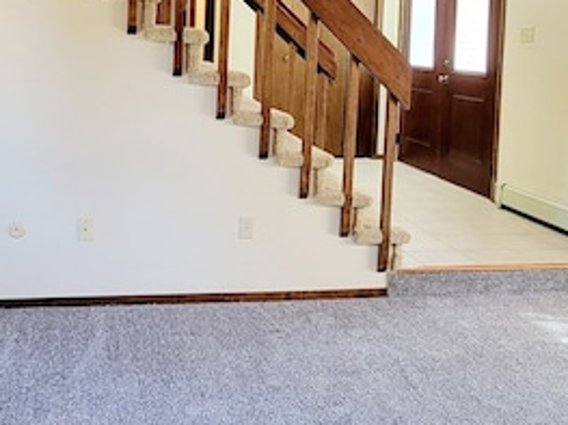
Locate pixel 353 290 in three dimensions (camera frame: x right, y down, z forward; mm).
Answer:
(345, 375, 3721)

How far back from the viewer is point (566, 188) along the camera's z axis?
472cm

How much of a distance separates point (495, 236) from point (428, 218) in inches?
19.4

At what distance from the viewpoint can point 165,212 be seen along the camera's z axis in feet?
11.2

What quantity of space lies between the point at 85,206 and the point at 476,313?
78.2 inches

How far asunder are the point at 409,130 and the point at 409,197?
152cm

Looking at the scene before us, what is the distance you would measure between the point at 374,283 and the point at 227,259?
2.57 ft

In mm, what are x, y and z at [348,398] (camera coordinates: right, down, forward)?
(228, 658, 2722)

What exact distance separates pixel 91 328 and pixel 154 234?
538 mm

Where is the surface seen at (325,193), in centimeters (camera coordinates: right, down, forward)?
(20, -11, 354)

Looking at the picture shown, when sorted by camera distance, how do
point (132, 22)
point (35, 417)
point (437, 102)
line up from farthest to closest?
point (437, 102) > point (132, 22) > point (35, 417)

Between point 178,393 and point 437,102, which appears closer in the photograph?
point 178,393

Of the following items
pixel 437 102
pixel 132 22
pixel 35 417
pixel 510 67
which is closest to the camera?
pixel 35 417

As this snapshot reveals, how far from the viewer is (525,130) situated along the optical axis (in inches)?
201

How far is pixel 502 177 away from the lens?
17.8 feet

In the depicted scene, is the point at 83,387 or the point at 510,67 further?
the point at 510,67

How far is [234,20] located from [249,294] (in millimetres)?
2920

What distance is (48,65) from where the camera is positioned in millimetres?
3112

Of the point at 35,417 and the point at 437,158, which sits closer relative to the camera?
the point at 35,417

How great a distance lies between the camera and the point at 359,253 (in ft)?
12.1

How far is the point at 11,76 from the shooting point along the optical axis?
309cm

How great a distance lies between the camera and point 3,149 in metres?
3.17

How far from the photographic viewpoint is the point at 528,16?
4978 mm
